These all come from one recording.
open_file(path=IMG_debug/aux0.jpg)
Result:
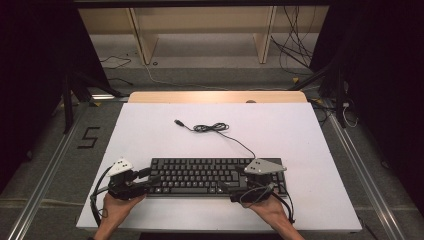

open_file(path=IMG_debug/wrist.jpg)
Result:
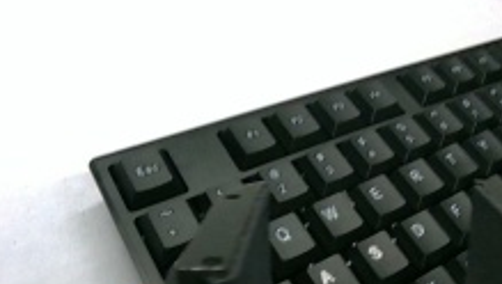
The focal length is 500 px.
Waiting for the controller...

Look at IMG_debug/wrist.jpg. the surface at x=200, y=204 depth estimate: 161 mm
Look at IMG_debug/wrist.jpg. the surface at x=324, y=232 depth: 155 mm
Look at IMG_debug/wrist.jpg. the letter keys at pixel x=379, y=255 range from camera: 150 mm
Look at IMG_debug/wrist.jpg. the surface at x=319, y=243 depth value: 156 mm
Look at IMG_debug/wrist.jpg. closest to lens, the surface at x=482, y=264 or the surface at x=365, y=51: the surface at x=482, y=264
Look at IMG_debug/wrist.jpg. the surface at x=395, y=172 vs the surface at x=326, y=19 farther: the surface at x=326, y=19
